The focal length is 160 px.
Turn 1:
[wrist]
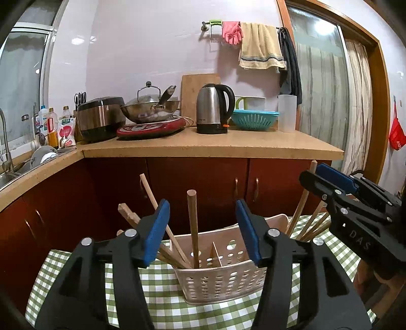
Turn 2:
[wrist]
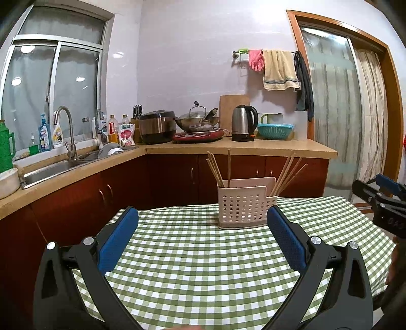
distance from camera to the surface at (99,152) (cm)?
About 91.7 centimeters.
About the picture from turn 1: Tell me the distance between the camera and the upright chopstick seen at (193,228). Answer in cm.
Its depth is about 12.8 centimeters.
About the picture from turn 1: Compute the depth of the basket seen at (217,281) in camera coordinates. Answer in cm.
Somewhere near 16.7 centimeters.
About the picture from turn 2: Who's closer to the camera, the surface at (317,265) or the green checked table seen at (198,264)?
The surface at (317,265) is closer.
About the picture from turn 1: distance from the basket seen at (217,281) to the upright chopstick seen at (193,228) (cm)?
I get 11.3 centimeters.
